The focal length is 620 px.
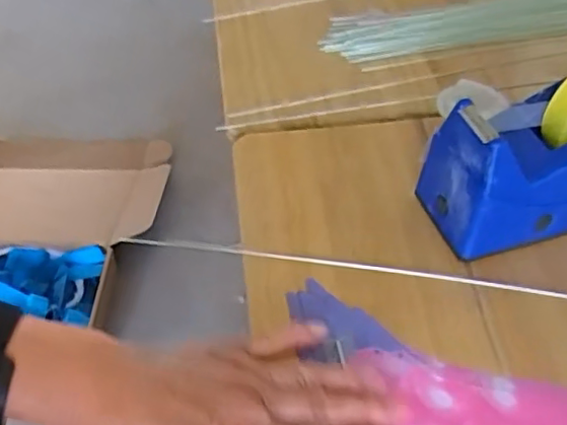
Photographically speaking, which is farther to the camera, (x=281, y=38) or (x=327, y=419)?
(x=281, y=38)

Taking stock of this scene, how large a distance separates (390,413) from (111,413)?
15.3cm

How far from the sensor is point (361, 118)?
0.53 metres

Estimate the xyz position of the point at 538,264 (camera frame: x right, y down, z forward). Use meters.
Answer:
(0.168, 0.034, 0.420)

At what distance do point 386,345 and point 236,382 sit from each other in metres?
0.10

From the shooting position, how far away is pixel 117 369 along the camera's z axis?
1.070ft

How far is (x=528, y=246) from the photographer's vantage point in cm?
42.9

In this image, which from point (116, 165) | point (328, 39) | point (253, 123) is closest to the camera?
point (253, 123)

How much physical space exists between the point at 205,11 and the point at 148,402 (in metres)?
1.27

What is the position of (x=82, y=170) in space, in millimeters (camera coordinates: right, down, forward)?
(-401, -83, 1216)

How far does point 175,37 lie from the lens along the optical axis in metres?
1.49

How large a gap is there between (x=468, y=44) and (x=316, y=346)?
1.169 ft

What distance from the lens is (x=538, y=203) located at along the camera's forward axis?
15.48 inches

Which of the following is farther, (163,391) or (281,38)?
(281,38)

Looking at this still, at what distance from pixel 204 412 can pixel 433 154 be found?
22.4 centimetres

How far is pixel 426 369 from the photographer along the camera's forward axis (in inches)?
14.82

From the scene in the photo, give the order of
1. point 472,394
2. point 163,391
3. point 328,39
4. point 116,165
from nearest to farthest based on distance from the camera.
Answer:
point 163,391 → point 472,394 → point 328,39 → point 116,165

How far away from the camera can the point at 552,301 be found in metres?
0.41

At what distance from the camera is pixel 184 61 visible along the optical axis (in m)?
1.44

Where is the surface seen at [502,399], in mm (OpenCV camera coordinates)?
(125, 107, 363)

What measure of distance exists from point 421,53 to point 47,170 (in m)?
0.87

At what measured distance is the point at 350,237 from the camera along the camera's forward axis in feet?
1.45

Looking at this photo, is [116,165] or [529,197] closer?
[529,197]
